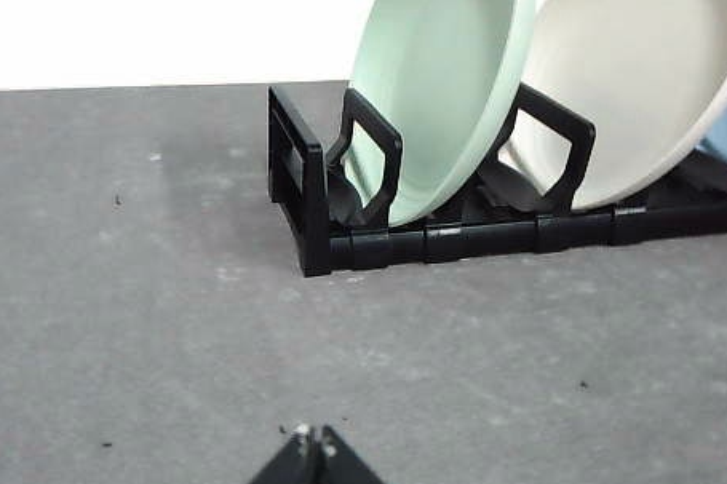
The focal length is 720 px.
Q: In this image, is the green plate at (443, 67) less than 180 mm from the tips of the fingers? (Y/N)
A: N.
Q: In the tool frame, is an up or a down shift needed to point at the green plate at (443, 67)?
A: Up.
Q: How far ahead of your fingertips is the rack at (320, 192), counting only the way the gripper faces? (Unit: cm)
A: 28.0 cm.
